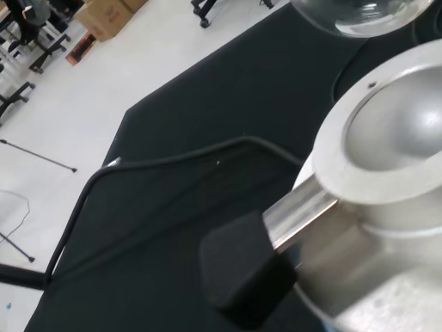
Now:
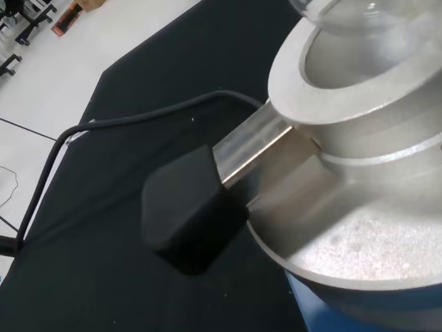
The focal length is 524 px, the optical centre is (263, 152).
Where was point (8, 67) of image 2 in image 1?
[21, 94]
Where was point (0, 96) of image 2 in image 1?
[13, 123]
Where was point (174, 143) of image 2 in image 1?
[201, 185]
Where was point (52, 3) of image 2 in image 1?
[66, 33]
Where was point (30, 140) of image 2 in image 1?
[44, 168]
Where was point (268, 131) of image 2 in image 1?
[315, 202]
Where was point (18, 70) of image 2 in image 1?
[31, 97]
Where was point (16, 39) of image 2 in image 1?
[30, 67]
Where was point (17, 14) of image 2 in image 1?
[31, 42]
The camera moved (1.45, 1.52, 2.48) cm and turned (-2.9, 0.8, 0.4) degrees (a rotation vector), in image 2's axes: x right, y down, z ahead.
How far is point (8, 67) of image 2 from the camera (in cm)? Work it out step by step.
Match in image 1: (21, 94)
Lens distortion: small
With the camera's turn undone = (21, 94) rotated by (2.9, -0.8, -0.4) degrees = (10, 68)
Disparity in x = 10 - 8 = 2 px, too small to triangulate
Estimated depth ≈ 566.8 cm
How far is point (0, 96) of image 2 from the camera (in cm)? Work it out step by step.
Match in image 1: (13, 123)
Lens distortion: small
With the camera's turn undone = (13, 123) rotated by (2.9, -0.8, -0.4) degrees = (3, 98)
Disparity in x = 3 - 0 = 3 px, too small to triangulate
Estimated depth ≈ 512.0 cm
